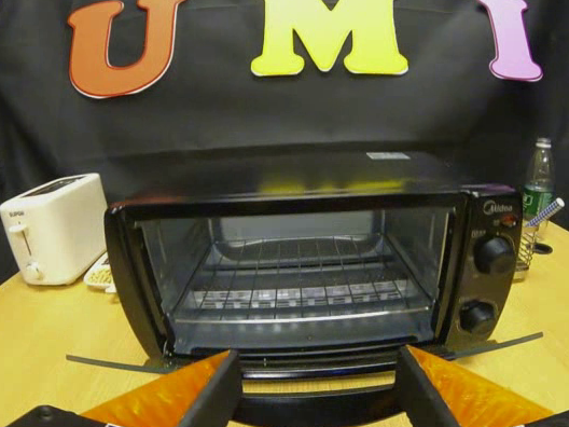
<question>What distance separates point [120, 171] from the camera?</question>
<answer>0.685 m</answer>
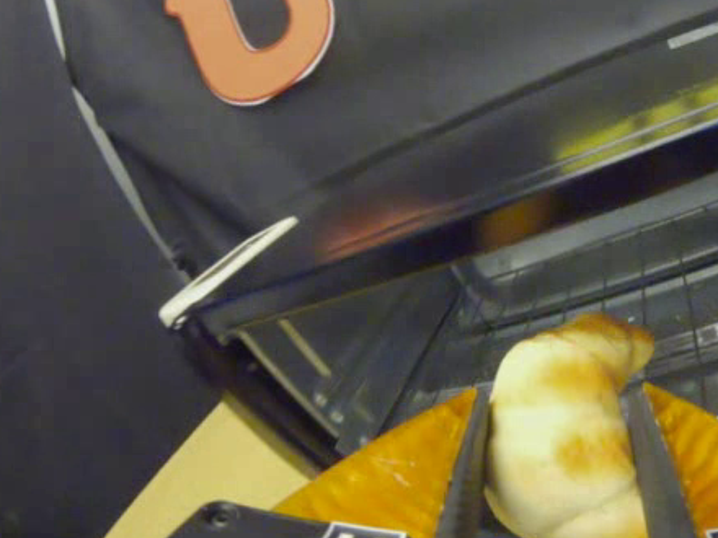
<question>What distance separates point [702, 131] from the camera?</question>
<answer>0.099 m</answer>
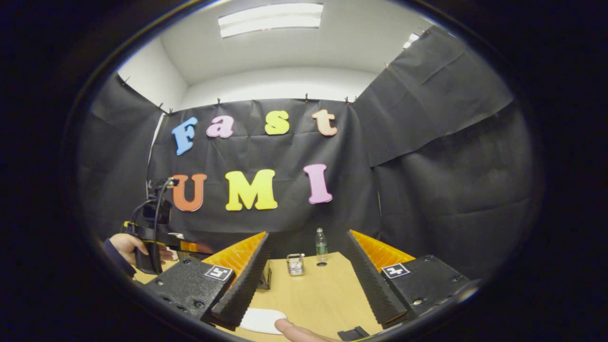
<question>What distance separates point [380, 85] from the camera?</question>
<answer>0.888 m</answer>
